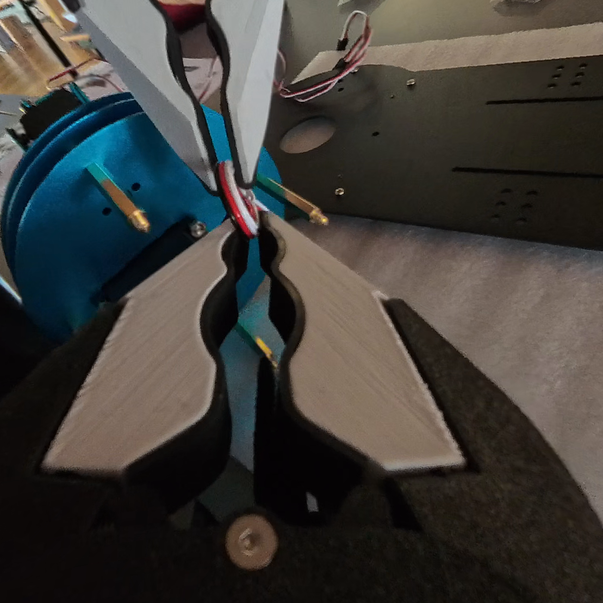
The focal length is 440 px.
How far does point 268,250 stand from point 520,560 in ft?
0.28

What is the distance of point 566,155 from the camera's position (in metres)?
0.21

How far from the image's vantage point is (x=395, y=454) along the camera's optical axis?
69 millimetres

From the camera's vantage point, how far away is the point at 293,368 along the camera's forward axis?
81 mm

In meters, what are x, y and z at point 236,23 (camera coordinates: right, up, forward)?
(-0.019, 0.080, 0.116)

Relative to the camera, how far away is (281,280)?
0.10m

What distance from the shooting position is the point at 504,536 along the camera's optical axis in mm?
62

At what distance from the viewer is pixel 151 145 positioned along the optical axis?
0.493 feet

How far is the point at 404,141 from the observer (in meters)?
0.25

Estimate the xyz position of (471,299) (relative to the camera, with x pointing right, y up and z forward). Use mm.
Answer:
(67, 3, 189)

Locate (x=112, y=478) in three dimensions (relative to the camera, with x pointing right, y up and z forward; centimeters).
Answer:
(-2.8, -2.5, 6.3)

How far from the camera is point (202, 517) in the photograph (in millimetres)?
178

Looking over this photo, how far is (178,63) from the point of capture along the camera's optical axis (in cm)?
12.3
